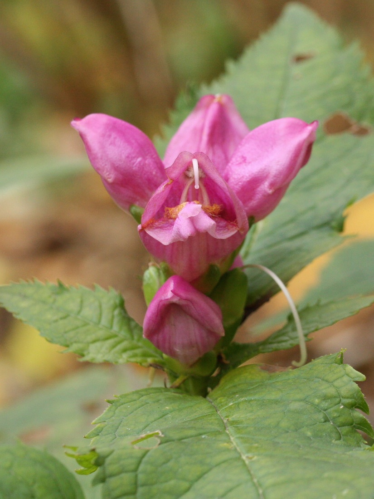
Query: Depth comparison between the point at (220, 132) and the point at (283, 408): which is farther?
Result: point at (220, 132)
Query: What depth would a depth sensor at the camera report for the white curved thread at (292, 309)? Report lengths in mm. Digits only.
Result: 127
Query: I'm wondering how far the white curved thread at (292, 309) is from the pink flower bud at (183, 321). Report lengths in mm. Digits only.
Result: 19
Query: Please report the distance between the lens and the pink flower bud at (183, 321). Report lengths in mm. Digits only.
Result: 118
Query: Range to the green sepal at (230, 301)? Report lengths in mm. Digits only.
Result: 126
